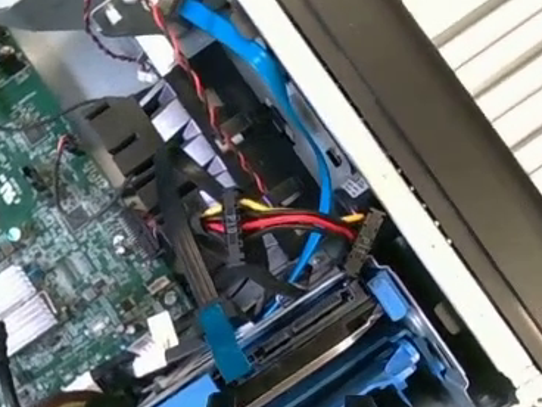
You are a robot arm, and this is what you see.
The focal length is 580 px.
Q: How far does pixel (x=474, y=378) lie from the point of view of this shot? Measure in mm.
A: 204 mm
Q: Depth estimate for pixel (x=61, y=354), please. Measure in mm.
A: 345 mm
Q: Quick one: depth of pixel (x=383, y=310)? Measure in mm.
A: 212 mm
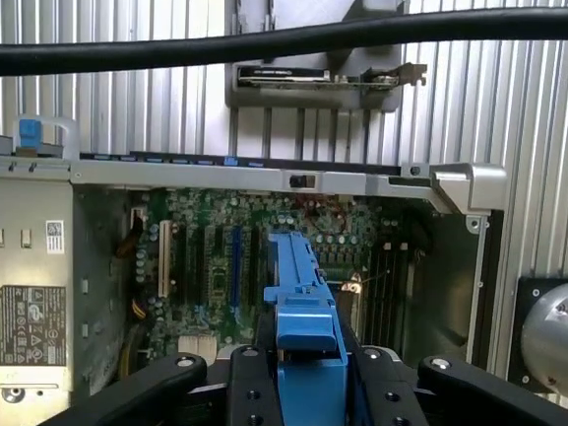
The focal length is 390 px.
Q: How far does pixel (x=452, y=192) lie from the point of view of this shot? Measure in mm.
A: 320 mm
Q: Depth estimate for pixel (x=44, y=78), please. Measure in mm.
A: 425 mm
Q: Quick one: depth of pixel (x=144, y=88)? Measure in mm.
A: 439 mm
